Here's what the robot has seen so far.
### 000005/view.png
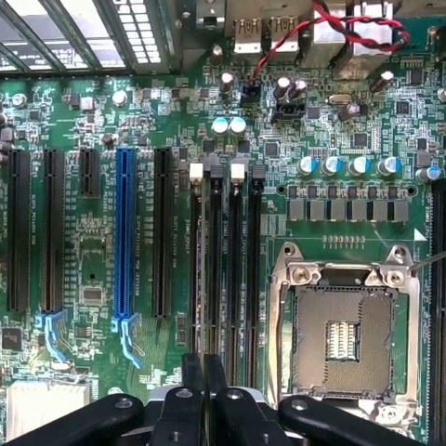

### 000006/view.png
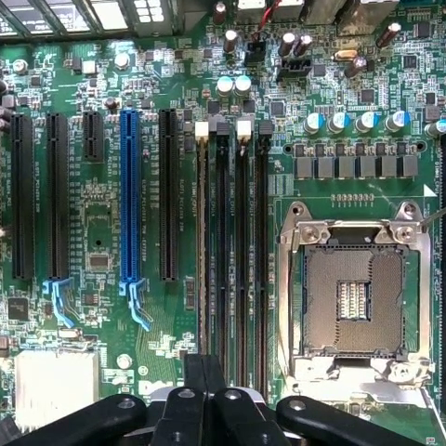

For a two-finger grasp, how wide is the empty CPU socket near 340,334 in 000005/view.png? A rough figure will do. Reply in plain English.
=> The empty CPU socket near 340,334 in 000005/view.png: about 5 centimeters.
